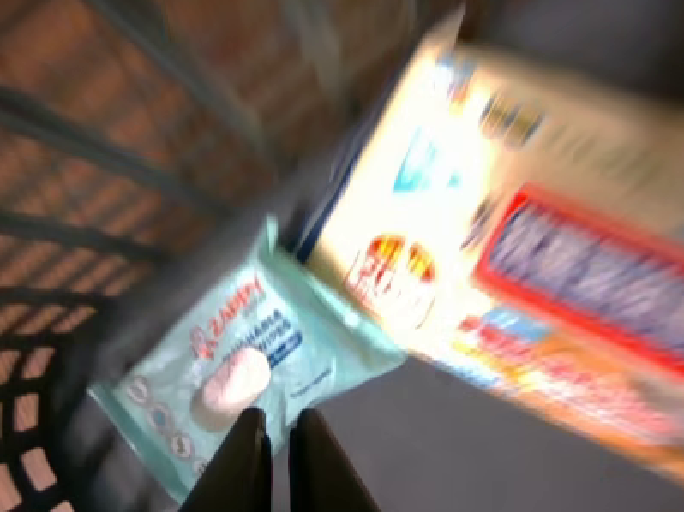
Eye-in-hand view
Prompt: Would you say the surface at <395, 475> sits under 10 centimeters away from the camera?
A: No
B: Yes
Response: A

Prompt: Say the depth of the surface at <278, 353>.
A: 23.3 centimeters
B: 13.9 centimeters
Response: A

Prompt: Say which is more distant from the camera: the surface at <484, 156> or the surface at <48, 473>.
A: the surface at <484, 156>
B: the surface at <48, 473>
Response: B

